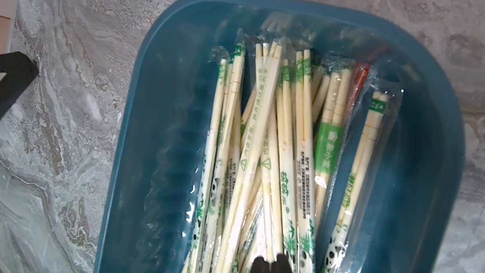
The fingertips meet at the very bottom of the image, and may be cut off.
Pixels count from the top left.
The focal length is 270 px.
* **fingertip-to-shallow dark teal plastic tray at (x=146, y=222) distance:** 12.7 cm
